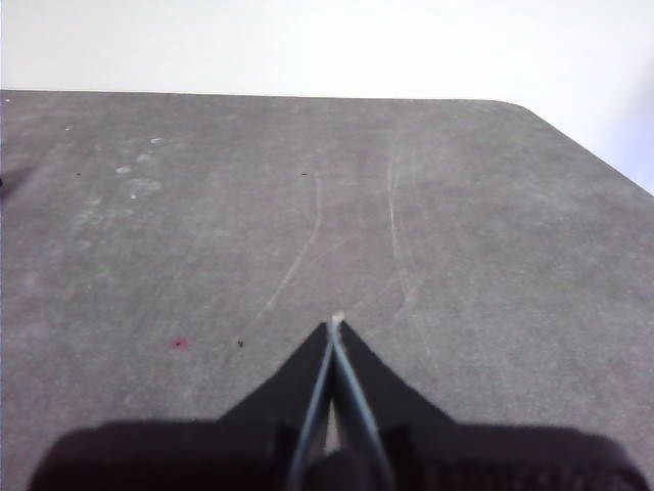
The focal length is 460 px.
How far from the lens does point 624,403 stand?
270 millimetres

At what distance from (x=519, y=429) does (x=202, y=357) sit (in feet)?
0.809

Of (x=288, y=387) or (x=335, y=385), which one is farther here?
(x=335, y=385)

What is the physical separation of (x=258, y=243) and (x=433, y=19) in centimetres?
49.1

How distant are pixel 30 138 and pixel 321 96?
39.9cm

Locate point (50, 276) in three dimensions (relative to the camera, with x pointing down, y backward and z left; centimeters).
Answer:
(2.3, -32.9, 20.2)

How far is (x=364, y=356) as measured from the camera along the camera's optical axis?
0.347ft

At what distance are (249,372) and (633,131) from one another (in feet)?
2.732

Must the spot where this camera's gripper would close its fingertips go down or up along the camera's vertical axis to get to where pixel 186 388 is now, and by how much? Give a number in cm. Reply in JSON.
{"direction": "down", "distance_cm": 5.5}

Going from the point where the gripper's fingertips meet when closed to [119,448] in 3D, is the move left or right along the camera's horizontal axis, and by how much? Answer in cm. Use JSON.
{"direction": "left", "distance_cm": 2.5}

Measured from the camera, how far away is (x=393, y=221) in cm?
42.7

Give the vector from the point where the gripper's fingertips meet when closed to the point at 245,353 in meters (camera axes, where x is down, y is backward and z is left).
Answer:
(0.041, -0.149, 0.055)

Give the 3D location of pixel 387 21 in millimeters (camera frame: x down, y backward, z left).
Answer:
(-324, -675, -77)

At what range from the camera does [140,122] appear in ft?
1.949

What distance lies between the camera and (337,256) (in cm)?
37.3

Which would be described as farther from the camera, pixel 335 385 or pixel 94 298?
pixel 94 298

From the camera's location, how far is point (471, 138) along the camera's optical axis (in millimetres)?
626

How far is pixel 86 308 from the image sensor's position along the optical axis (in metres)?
0.305

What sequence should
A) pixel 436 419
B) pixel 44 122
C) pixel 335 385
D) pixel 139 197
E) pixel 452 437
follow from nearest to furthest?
pixel 452 437
pixel 436 419
pixel 335 385
pixel 139 197
pixel 44 122

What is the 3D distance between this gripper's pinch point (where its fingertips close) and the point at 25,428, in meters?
0.196

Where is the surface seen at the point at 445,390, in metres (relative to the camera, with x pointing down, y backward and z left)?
(0.085, -0.269, -0.064)

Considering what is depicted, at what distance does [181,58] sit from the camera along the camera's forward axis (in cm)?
67.3

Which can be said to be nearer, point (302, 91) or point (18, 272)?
point (18, 272)

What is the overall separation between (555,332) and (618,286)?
3.61 inches

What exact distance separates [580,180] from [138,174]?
48.5 centimetres

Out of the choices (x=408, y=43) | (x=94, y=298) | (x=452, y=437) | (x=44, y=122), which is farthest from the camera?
(x=408, y=43)

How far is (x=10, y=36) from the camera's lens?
632mm
